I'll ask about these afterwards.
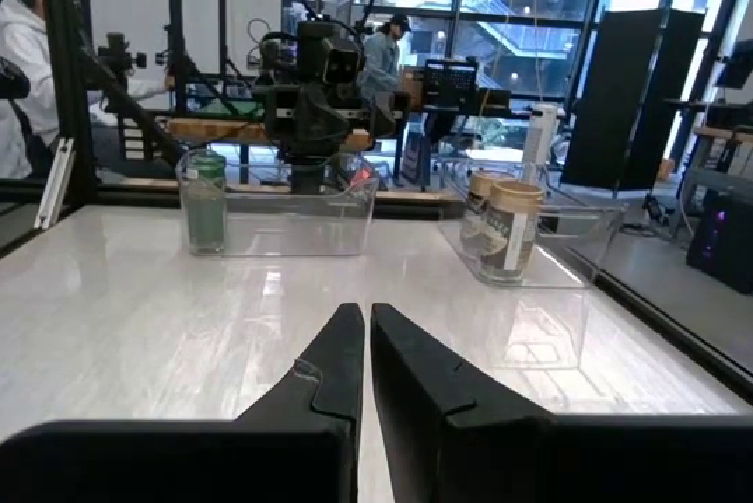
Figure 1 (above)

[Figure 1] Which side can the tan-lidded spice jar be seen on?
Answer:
right
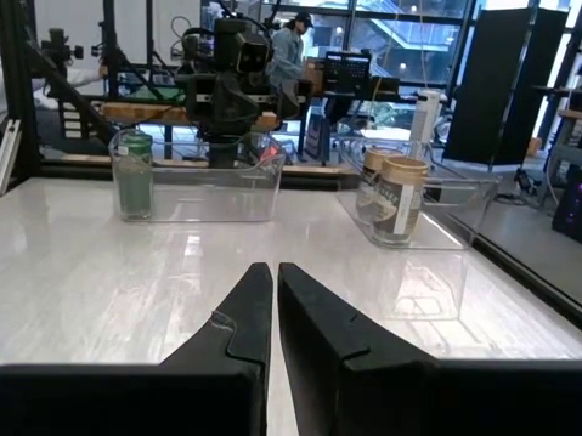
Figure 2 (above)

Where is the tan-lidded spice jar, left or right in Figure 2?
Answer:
right
